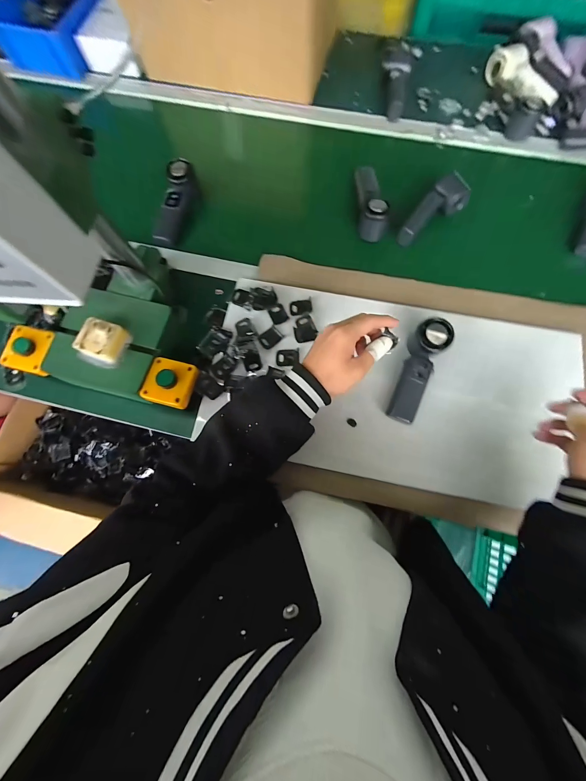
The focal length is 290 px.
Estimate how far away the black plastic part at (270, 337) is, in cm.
49.3
